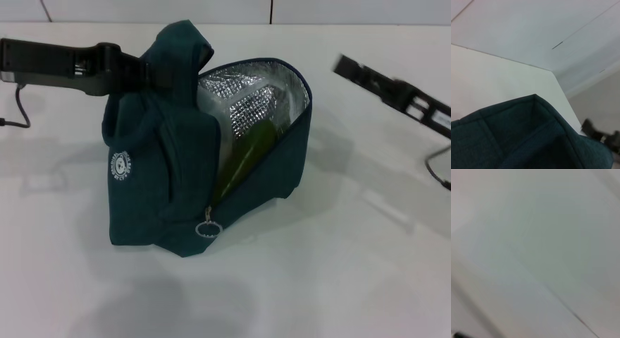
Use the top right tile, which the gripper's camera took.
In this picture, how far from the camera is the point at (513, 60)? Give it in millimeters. 686
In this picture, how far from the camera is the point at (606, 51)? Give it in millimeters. 1012
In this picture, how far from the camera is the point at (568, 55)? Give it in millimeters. 849
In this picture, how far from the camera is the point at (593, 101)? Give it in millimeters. 1586
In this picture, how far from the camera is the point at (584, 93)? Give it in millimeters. 1612
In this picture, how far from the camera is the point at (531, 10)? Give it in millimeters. 482
